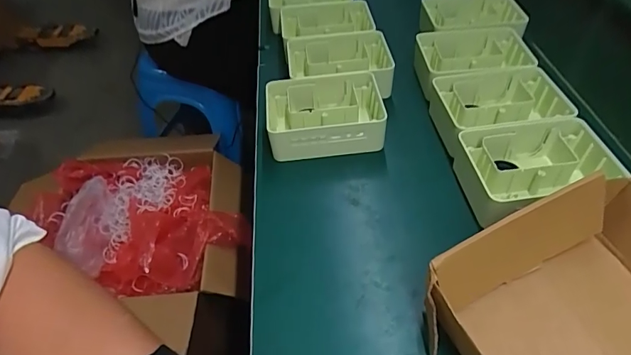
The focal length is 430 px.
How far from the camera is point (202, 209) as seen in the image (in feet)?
3.258

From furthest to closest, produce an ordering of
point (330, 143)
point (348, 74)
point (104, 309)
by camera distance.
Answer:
1. point (348, 74)
2. point (330, 143)
3. point (104, 309)

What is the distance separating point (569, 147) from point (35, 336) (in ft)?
1.754

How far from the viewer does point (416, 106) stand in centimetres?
57.6

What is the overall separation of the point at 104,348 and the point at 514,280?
13.19 inches

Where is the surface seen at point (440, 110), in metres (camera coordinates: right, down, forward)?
(0.159, -0.085, 0.541)

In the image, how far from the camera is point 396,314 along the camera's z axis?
1.252ft

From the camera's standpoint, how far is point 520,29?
658 millimetres

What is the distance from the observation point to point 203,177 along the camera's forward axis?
1034 mm

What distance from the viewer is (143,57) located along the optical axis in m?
1.204

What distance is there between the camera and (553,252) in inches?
15.04

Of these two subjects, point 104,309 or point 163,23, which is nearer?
point 104,309

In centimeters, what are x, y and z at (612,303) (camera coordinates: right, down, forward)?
(25.3, 10.7, 36.3)

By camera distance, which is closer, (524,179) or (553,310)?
(553,310)

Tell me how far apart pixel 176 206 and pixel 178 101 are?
0.406m

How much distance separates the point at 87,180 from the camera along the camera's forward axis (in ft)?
3.282

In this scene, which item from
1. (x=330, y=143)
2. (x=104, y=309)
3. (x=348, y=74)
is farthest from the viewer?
(x=348, y=74)

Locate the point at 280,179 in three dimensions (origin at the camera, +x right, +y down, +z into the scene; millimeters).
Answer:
(-45, 3, 542)

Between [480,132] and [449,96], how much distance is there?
3.53 inches

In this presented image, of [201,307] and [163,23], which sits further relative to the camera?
[163,23]

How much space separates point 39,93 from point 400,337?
75.65 inches

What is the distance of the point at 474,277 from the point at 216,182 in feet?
3.131

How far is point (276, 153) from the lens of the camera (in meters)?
0.520
